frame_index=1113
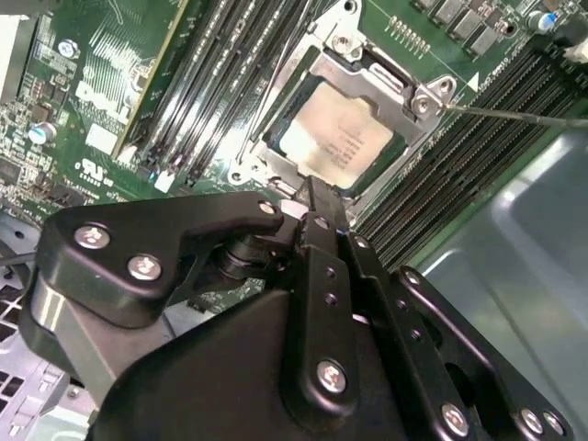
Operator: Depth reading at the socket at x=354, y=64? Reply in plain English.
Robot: It's roughly 16.1 cm from the lens.
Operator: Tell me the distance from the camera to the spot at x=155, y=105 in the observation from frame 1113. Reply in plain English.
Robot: I'd say 16.3 cm.
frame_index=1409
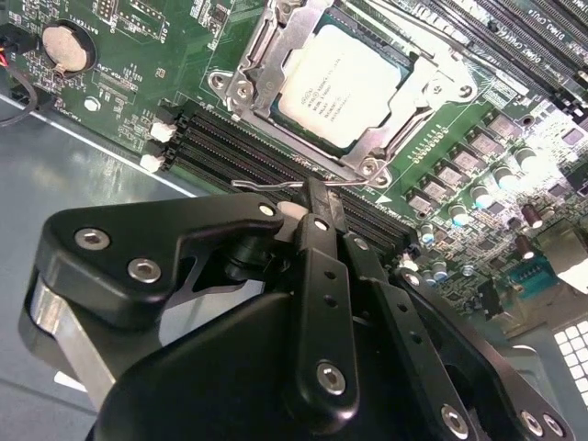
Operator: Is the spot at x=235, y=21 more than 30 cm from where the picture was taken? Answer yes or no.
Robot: no
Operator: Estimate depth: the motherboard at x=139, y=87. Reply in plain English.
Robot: The motherboard at x=139, y=87 sits about 17.7 cm away.
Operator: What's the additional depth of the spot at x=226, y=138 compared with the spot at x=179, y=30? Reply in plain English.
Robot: It's 2.7 cm farther away.
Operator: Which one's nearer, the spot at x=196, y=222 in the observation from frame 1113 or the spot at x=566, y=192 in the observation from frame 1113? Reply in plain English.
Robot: Going with the spot at x=196, y=222 in the observation from frame 1113.
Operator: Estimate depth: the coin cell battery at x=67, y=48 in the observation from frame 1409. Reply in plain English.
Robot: Estimated at 16.3 cm.
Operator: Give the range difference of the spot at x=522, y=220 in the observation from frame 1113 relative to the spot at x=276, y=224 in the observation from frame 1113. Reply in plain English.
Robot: 6.4 cm more distance.
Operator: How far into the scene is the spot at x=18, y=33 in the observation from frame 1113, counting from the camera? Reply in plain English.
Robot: The depth is 15.2 cm.
